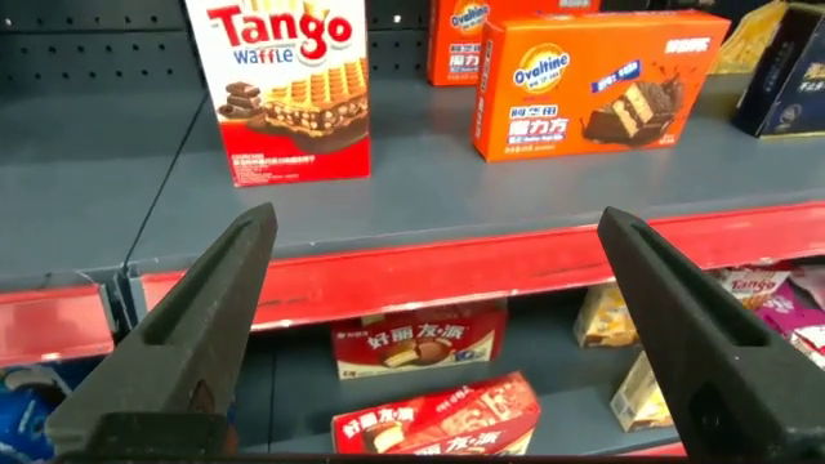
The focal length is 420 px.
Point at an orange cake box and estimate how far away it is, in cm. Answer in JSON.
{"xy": [591, 83], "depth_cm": 30.4}
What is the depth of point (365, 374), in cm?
63.5
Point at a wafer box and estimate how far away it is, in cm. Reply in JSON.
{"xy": [281, 47], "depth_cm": 24.7}
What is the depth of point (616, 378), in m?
0.640
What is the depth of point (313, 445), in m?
0.549
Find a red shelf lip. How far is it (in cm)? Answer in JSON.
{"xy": [56, 329], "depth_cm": 22.9}
